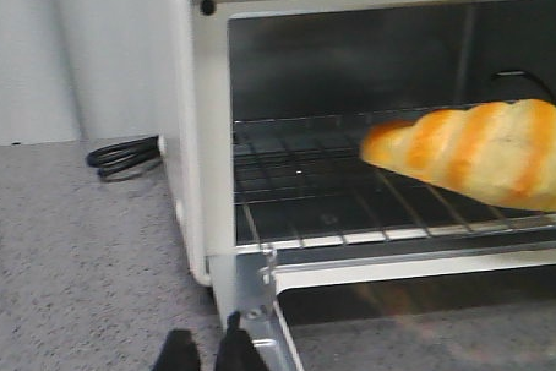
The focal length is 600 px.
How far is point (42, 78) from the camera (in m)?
0.617
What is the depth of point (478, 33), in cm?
51.9
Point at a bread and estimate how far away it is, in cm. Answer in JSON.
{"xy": [489, 153], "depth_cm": 32.6}
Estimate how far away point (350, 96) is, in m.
0.536
